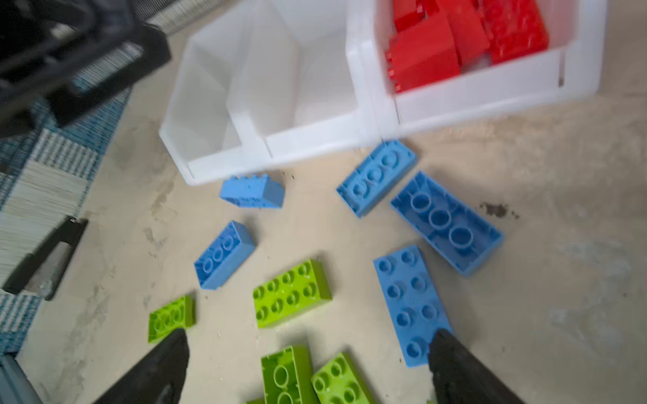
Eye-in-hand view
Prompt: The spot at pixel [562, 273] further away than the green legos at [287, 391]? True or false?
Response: false

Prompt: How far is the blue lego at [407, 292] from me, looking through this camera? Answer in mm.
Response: ~177 mm

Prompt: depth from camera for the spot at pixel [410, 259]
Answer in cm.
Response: ~18.1 cm

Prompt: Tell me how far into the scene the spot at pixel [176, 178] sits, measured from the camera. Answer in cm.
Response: ~39.9 cm

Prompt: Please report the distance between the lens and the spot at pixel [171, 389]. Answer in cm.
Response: ~8.3 cm

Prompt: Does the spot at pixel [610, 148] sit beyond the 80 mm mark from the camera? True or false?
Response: true

